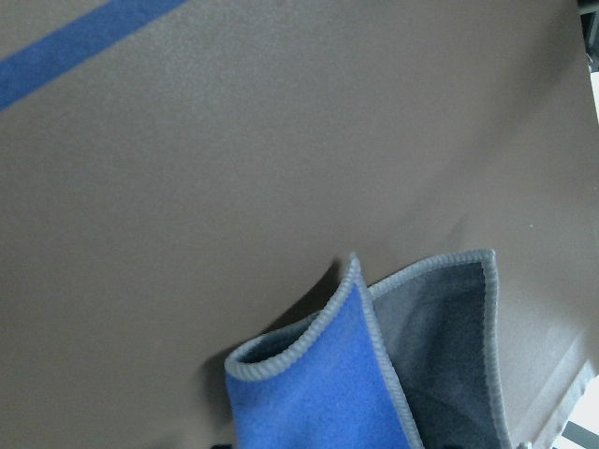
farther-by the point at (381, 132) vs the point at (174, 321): 3.9 cm
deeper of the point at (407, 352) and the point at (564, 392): The point at (564, 392)
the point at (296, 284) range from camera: 17.9 cm
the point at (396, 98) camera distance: 19.2 cm
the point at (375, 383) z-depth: 19.8 cm
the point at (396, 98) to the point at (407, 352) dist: 12.2 cm
